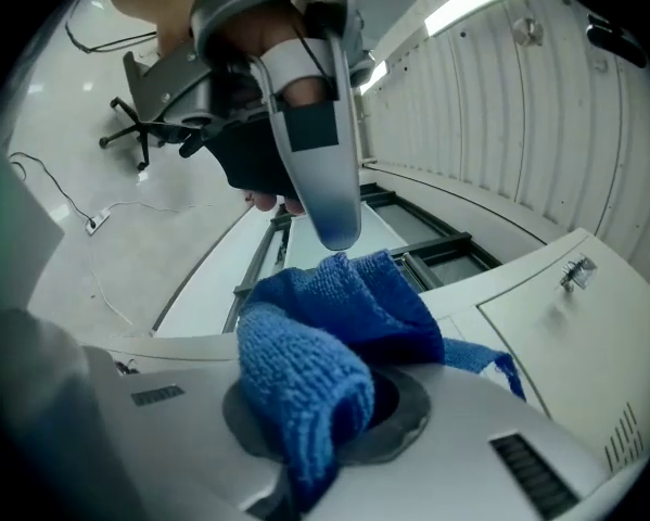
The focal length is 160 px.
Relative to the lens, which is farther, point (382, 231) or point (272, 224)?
point (272, 224)

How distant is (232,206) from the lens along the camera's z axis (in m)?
2.346

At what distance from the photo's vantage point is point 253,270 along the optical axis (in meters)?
1.766

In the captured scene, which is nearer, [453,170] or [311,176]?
[311,176]

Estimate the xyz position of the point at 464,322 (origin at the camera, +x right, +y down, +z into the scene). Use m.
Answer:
(0.112, 0.051, 0.102)

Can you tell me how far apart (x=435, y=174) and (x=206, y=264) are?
286.2 cm

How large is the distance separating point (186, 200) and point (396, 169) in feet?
10.186

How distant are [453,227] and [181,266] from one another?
8.778ft

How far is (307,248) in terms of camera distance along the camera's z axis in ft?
6.269

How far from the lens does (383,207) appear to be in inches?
97.74

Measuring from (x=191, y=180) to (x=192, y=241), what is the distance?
81.0cm

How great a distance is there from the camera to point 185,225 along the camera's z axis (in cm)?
134.9

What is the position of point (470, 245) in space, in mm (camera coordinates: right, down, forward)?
(1343, -134, 1205)

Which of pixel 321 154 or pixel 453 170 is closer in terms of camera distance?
pixel 321 154

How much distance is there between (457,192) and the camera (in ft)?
4.289

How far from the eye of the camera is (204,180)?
1.787 m

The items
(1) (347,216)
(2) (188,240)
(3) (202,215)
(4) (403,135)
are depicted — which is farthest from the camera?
(4) (403,135)

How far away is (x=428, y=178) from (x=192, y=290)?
2.807 metres

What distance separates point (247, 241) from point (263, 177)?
2178 mm

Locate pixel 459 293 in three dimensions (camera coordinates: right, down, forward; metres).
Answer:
(0.125, 0.031, 0.124)

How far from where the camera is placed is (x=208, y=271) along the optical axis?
4.280ft

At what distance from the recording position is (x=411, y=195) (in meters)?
2.103

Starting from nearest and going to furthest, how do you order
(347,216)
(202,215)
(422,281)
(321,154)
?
(321,154) → (347,216) → (422,281) → (202,215)
